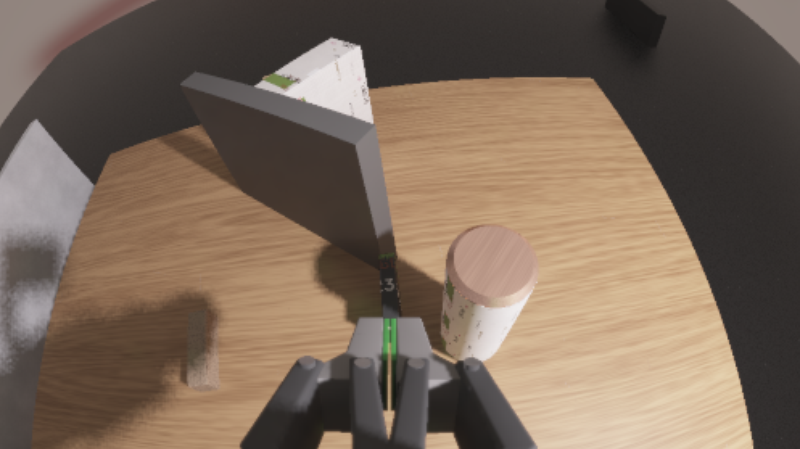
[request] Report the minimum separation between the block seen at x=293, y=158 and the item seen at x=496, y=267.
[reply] 0.072 meters
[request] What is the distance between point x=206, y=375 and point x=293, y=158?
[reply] 0.201 meters
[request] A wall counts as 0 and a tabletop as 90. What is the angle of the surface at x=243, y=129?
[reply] 0°
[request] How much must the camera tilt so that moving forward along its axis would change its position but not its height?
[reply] 55°
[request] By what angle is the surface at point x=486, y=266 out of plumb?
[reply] 90°
